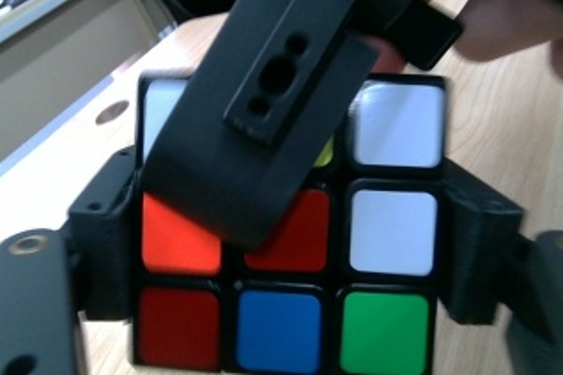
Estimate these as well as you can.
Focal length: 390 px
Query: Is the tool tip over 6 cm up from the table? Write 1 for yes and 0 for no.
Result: 1
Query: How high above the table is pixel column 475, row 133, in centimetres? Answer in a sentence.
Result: Its height is 0.0 cm.
